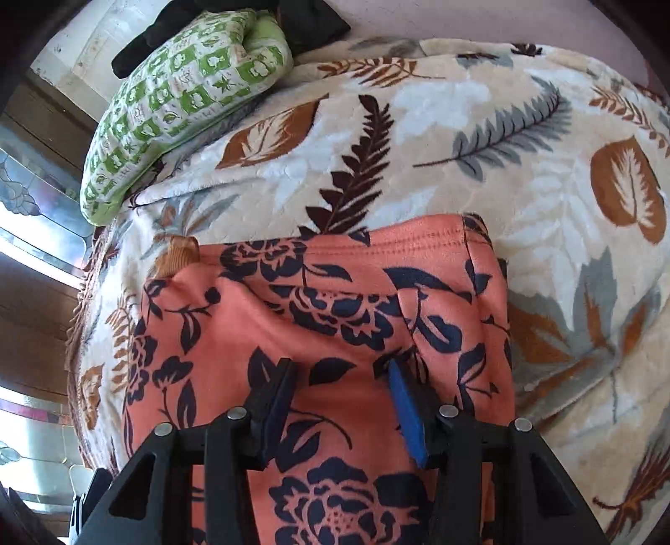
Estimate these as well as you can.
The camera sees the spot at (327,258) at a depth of 6 inches.
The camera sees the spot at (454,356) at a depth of 3 inches.
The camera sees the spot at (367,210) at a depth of 7 inches.
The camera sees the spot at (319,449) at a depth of 3 inches.
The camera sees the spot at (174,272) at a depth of 6 inches.
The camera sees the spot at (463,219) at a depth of 4 inches.
